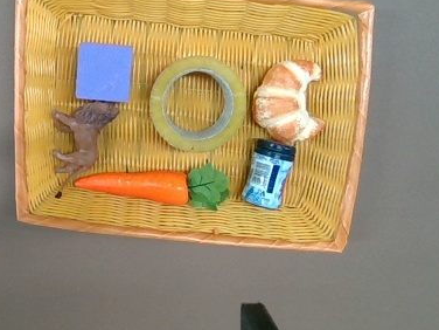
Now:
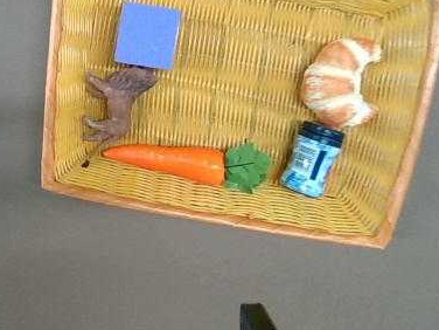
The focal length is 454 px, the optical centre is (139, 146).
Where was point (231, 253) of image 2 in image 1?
[204, 268]
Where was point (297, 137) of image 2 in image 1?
[253, 154]
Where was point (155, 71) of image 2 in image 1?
[117, 104]
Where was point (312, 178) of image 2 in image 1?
[269, 191]
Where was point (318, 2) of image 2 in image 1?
[259, 30]
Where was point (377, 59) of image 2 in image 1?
[317, 77]
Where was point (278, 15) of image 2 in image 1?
[225, 44]
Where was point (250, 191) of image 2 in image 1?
[215, 208]
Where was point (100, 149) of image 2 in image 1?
[72, 179]
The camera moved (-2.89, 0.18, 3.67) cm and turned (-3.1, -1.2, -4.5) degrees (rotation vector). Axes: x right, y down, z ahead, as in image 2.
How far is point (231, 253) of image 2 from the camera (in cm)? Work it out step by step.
Match in image 1: (204, 268)
Lens distortion: small
Without the rotation = (204, 268) rotated by (3.1, 1.2, 4.5) degrees = (204, 247)
Parallax in x = 204 - 231 = -27 px
Pixels from centre = 204 - 139 = 65 px
Depth = (focal length * move right - pixels from centre * move ahead) / parallax = (454 * (-2.89) - 65 * 3.67) / (-27) = (-1312.06 - 238.55) / (-27) = -1550.61 / (-27) = 57.4 cm
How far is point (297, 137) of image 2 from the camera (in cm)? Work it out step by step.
Match in image 1: (253, 154)
Lens distortion: small
Without the rotation = (253, 154) rotated by (3.1, 1.2, 4.5) degrees = (263, 139)
Parallax in x = 263 - 297 = -34 px
Pixels from centre = 263 - 139 = 124 px
Depth = (focal length * move right - pixels from centre * move ahead) / parallax = (454 * (-2.89) - 124 * 3.67) / (-34) = (-1312.06 - 455.08) / (-34) = -1767.14 / (-34) = 52.0 cm
